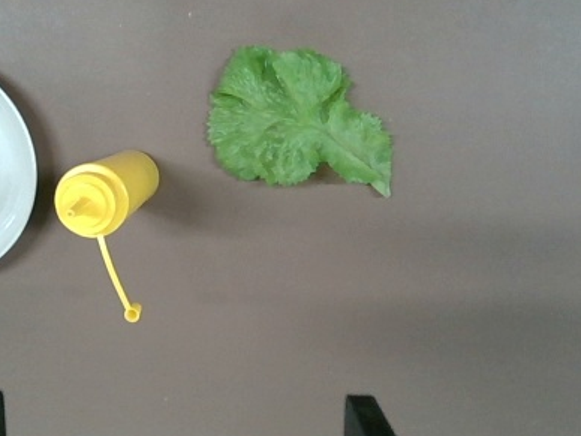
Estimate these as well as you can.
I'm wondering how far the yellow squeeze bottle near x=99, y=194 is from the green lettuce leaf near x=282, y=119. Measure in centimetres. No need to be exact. Just about 19 centimetres.
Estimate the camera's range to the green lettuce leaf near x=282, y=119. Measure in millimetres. The depth is 477 millimetres.
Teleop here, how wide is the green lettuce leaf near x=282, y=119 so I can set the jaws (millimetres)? Maybe 142 millimetres.
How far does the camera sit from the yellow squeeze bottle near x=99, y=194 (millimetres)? The camera is 355 millimetres from the yellow squeeze bottle near x=99, y=194.
